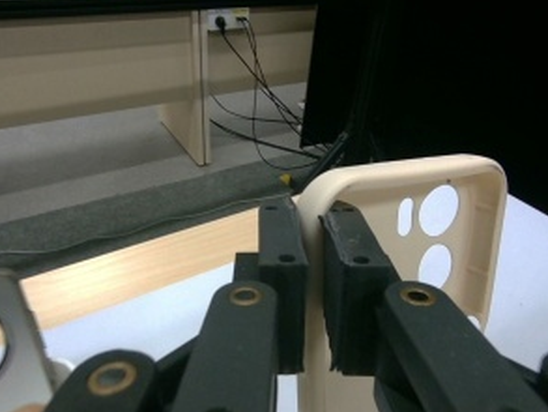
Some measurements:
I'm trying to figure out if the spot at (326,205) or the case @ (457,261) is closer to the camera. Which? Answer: The spot at (326,205)
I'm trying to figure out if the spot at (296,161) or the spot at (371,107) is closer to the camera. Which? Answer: The spot at (371,107)
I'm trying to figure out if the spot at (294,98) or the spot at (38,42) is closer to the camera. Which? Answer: The spot at (38,42)
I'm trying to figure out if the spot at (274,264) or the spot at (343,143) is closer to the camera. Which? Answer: The spot at (274,264)
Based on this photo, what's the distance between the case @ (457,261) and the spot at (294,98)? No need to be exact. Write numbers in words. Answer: Seven feet
